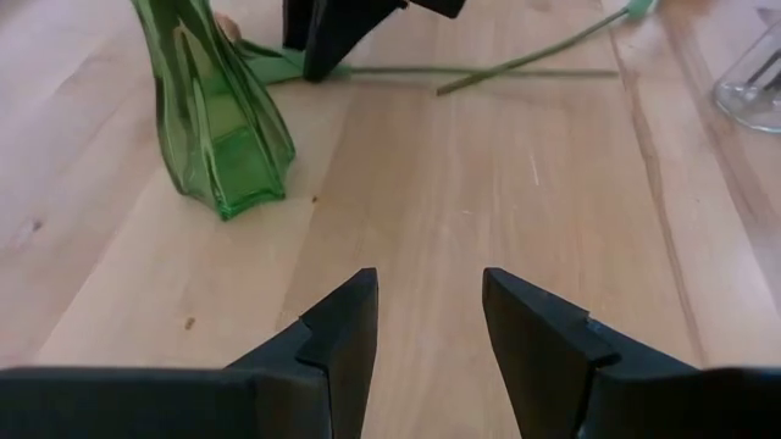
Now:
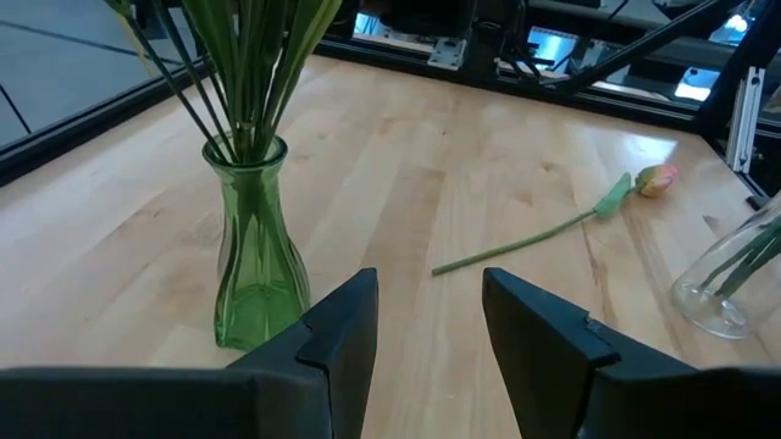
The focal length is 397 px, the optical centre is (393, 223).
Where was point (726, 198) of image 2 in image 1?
out of view
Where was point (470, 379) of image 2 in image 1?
[487, 194]
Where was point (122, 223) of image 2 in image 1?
[74, 72]
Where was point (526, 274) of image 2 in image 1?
[545, 86]
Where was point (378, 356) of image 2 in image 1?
[384, 180]
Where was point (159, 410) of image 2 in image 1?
on the gripper
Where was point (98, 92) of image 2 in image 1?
out of view
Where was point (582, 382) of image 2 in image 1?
on the gripper
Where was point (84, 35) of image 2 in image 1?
out of view
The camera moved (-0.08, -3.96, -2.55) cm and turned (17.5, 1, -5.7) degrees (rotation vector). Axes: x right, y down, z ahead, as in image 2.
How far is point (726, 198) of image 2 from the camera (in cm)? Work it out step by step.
Match in image 1: out of view, so can't triangulate
Depth: about 47.5 cm
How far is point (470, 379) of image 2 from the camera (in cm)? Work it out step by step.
Match in image 1: (487, 194)
Lens distortion: small
Corrected for the turn = (487, 194) rotated by (-17.5, -1, 5.7) degrees = (479, 326)
Parallax in y = 326 - 379 = -53 px
Pixels from centre = 326 - 223 = 103 px
Depth = (focal length * move down - pixels from centre * move ahead) / parallax = (397 * (-3.96) - 103 * (-2.55)) / (-53) = (-1572.12 - (-262.65)) / (-53) = -1309.47 / (-53) = 24.7 cm
